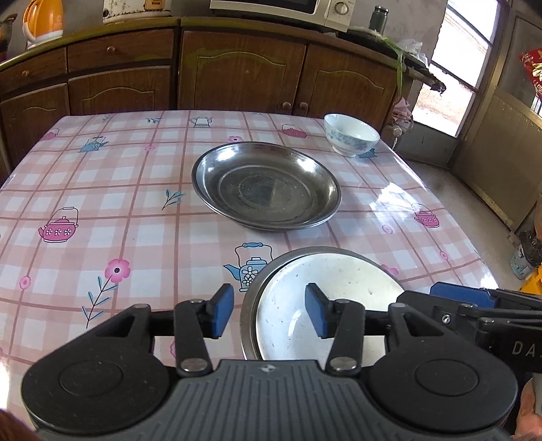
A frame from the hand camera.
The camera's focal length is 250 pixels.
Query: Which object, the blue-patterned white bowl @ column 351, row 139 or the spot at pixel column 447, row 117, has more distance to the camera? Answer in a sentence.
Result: Of the blue-patterned white bowl @ column 351, row 139 and the spot at pixel column 447, row 117, the one sitting further away is the spot at pixel column 447, row 117.
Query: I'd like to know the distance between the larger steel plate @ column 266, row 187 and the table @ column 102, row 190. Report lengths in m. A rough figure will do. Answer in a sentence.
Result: The straight-line distance between the larger steel plate @ column 266, row 187 and the table @ column 102, row 190 is 0.25 meters.
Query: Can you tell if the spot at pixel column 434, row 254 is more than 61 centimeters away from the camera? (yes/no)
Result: no
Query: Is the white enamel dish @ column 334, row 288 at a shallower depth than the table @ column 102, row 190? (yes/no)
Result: yes
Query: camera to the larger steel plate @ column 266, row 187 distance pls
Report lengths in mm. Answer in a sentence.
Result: Along the camera's viewing axis, the larger steel plate @ column 266, row 187 is 374 millimeters out.
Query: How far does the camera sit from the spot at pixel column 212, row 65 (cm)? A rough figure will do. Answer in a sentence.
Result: The camera is separated from the spot at pixel column 212, row 65 by 61 centimeters.
